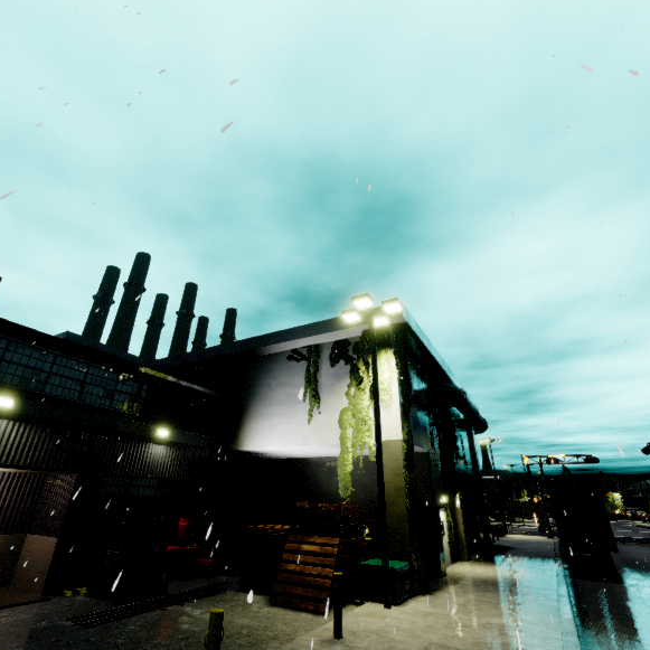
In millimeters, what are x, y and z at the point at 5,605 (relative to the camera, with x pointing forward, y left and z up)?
(9643, 8783, -7754)

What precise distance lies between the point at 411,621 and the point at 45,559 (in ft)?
37.2

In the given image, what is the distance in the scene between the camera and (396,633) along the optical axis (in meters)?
8.52

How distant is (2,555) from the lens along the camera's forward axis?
11612mm

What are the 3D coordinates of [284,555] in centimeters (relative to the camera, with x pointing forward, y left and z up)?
(1185, 133, -764)

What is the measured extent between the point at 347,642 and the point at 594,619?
8695 mm

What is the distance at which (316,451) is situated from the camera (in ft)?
59.7

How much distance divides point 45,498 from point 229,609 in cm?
784

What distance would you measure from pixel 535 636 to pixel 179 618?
887cm

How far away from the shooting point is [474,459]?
30371mm

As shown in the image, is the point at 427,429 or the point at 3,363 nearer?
the point at 3,363

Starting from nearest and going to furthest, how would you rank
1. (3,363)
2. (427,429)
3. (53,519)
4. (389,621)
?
(389,621) → (3,363) → (53,519) → (427,429)

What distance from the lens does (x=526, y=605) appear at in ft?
37.4

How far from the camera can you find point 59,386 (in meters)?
12.4

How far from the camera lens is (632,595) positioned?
47.8ft

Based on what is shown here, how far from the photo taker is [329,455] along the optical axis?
65.1ft

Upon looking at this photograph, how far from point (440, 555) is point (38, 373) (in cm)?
1716

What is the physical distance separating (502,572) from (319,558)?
1100 cm

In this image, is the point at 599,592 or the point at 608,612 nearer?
the point at 608,612

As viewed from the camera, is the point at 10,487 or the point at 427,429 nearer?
the point at 10,487

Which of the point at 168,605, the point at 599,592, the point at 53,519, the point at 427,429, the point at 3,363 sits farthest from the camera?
the point at 427,429

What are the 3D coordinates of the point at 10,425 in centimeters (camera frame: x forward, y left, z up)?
(1088, 979, -319)

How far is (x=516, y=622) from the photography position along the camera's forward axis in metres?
9.70
